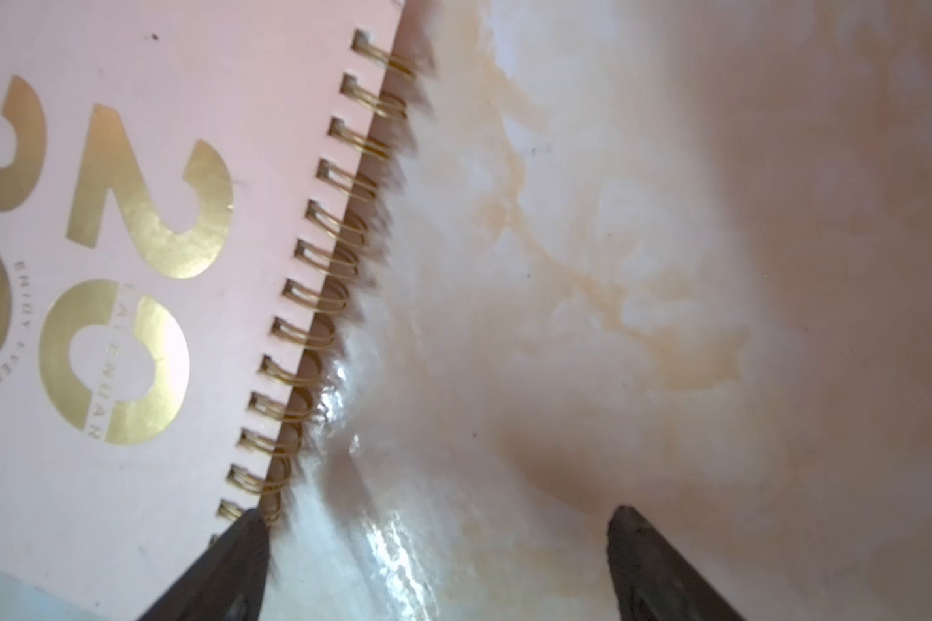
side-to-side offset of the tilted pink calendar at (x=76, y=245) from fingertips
left: 86 mm
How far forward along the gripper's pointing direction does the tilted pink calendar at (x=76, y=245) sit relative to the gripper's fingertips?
35 mm
